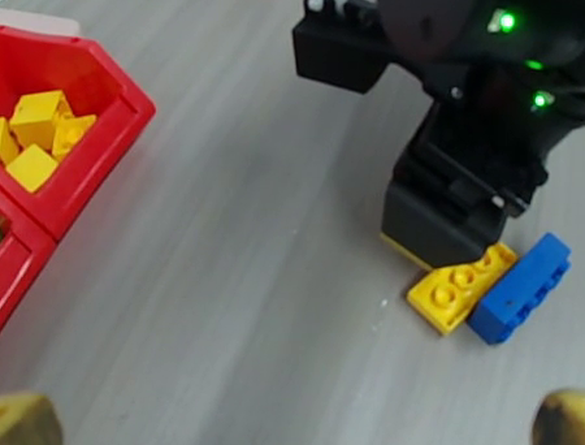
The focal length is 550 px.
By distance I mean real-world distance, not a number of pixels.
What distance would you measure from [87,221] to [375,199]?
194 mm

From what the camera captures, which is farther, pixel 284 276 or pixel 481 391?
pixel 284 276

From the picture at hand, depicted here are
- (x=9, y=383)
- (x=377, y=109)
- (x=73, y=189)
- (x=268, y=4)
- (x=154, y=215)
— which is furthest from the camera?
(x=268, y=4)

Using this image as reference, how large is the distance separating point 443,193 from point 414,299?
7.7 cm

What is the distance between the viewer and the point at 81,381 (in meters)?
0.291

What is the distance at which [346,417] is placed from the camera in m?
0.273

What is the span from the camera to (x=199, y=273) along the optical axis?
0.328 metres

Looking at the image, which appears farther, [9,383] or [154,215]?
[154,215]

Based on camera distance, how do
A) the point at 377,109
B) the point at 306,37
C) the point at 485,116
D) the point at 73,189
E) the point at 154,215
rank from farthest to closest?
the point at 377,109
the point at 154,215
the point at 73,189
the point at 306,37
the point at 485,116

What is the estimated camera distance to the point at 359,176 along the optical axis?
36.0cm

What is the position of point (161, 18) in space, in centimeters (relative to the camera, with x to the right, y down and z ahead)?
(-12.4, -19.1, 47.9)

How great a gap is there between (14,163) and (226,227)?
0.158m

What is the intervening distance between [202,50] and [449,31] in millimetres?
342

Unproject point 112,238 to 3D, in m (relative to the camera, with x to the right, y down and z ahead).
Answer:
(-0.119, 0.012, 0.347)

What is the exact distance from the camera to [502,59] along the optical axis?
0.147 metres

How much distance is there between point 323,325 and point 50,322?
0.558 feet

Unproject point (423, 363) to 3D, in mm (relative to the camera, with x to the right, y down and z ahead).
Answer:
(71, 78, 286)

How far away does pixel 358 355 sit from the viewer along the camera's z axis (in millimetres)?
292

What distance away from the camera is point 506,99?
21.5cm

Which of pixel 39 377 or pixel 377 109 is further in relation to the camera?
pixel 377 109

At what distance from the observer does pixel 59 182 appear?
12.54 inches

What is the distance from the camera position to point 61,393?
0.288 m

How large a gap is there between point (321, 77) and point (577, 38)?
0.146m
